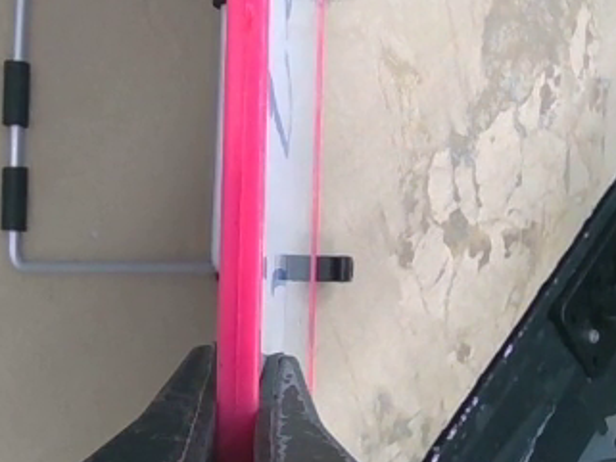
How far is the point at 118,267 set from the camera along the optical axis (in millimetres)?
364

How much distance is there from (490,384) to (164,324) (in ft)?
0.792

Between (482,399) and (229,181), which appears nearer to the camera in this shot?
(229,181)

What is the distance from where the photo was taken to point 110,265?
361mm

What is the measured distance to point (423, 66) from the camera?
0.489 metres

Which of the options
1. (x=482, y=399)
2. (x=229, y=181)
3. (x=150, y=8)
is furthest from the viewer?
(x=482, y=399)

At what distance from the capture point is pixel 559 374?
570mm

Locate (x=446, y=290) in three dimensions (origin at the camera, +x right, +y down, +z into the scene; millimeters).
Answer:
(84, 36, 505)

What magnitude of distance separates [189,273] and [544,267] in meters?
0.281

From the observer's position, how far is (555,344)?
0.568 meters

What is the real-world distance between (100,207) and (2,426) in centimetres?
10.0

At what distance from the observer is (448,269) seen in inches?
19.87

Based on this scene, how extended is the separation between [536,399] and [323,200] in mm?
224

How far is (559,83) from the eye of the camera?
575 millimetres

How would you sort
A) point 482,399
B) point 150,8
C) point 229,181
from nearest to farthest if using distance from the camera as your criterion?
1. point 229,181
2. point 150,8
3. point 482,399

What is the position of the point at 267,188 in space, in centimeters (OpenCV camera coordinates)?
(-0.6, -0.6, 11.6)

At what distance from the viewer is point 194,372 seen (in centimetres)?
12.8

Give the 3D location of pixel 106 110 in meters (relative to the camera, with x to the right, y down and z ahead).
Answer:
(-0.089, -0.053, 0.362)

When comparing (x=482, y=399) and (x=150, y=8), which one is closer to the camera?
(x=150, y=8)

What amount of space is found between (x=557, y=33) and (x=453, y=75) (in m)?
0.114

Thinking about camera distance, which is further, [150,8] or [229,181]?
[150,8]

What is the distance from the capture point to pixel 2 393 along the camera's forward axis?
0.334m

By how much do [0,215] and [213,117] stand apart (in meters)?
0.113
